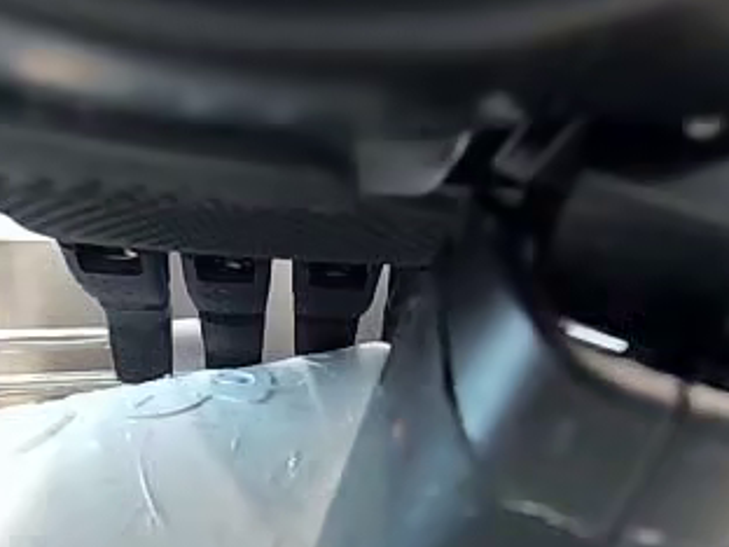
[request] Could you check if the spot at 106,527 is closer to the camera than 47 mm? Write 1 for yes and 0 for no.
[reply] 0
[request] distance from camera to the spot at 260,426 in mm?
[reply] 99
[request] Find the depth of the spot at 655,5. [mm]
[reply] 53
[request] For the log: distance between the spot at 720,174 and the spot at 157,209 in mm?
[reply] 48
[request] How far into the scene is the spot at 157,209, counting from the camera in mm?
[reply] 69
[request] Estimate how far from the lens the spot at 384,178 is. [mm]
[reply] 63
[request] What's the length of the vector from the spot at 384,178 to the spot at 129,213 in mm?
[reply] 26
[request] Depth to the spot at 720,174, please. [mm]
[reply] 57
